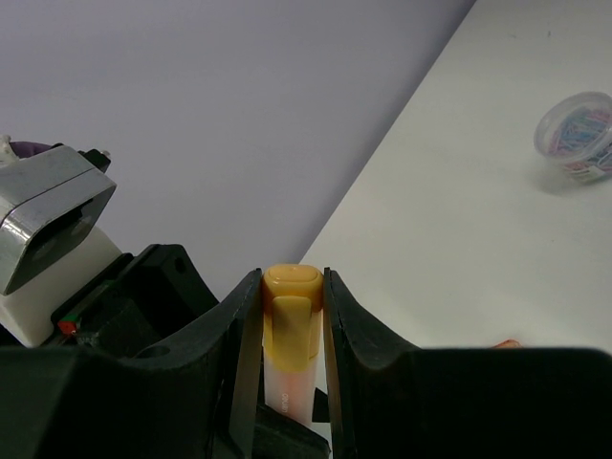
Find the depth of the spot at pixel [154, 78]. Roughly is fine.
0.49 m.

depth from camera for the spot at pixel [147, 437]
Roughly is fine.
0.05 m.

distance from camera to the spot at pixel [294, 348]? Roughly is fine.
0.15 m.

Given 0.27 m, is the spot at pixel [57, 270] nearer the camera than that? Answer yes or no.
Yes.

